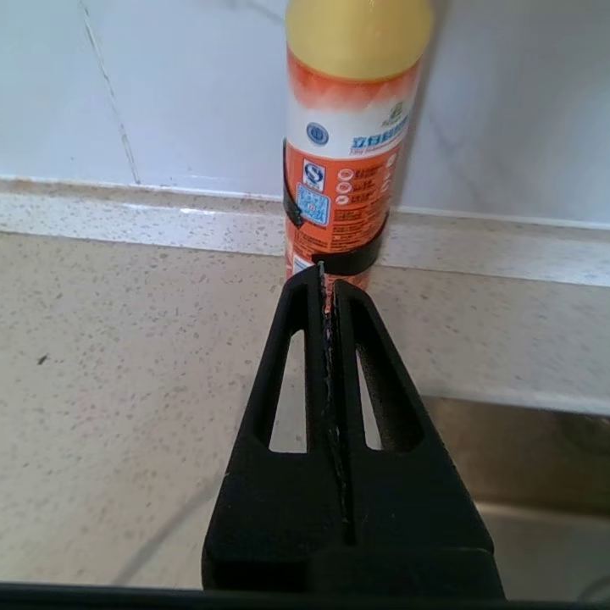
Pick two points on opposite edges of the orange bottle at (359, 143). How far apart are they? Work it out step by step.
Actual size: about 5.1 cm
Endpoints: (284, 142), (403, 145)
Apparent size = sqrt((403 - 284)^2 + (145 - 142)^2) = 119 px
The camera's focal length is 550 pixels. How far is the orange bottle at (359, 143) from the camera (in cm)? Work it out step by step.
Depth = focal length * actual size / apparent size = 550 * 5.1 / 119 = 23.6 cm
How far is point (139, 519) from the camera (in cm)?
29.4
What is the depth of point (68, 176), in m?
0.362
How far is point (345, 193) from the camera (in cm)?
24.6
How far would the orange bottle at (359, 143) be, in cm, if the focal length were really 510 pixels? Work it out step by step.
Depth = focal length * actual size / apparent size = 510 * 5.1 / 119 = 21.9 cm
